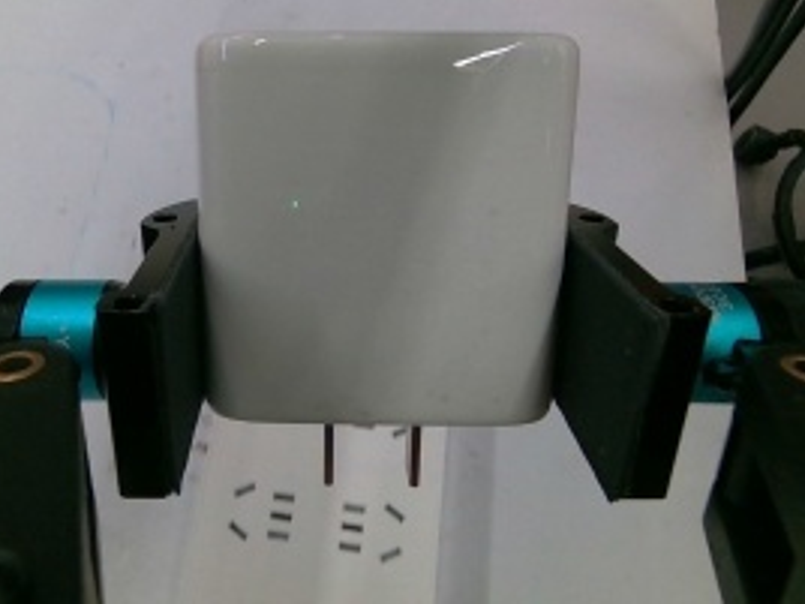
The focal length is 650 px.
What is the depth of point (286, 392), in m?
0.089
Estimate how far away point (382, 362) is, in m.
0.087
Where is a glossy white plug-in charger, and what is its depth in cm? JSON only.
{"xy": [388, 136], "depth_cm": 8.1}
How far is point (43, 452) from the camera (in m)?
0.057
